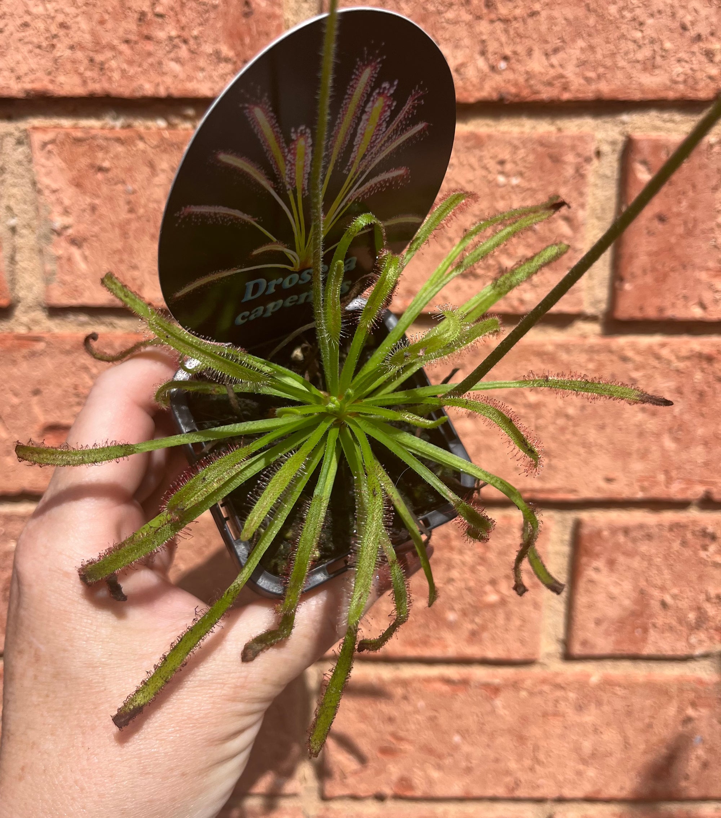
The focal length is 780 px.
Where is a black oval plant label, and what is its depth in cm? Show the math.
Position in the image: (270, 173)
Edges: (177, 318), (425, 34)
Span in the image = sqrt((425 - 177)^2 + (318 - 34)^2) = 377 px
True span: about 8.8 cm
Depth = focal length * true span / span in the image = 780 * 8.8 / 377 = 18.2 cm
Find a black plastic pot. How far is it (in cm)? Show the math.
Position in the image: (343, 552)
Edges: (212, 515), (470, 476)
Span in the image = sqrt((470 - 212)^2 + (515 - 476)^2) = 261 px
True span: about 7.2 cm
Depth = focal length * true span / span in the image = 780 * 7.2 / 261 = 21.5 cm
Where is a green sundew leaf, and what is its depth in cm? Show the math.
Position in the image: (353, 608)
Edges: (316, 752), (373, 458)
Span in the image = sqrt((373 - 316)^2 + (752 - 458)^2) = 299 px
True span: about 7.4 cm
Depth = focal length * true span / span in the image = 780 * 7.4 / 299 = 19.3 cm
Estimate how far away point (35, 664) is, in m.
0.214
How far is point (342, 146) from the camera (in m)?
0.182
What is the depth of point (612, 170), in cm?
26.8
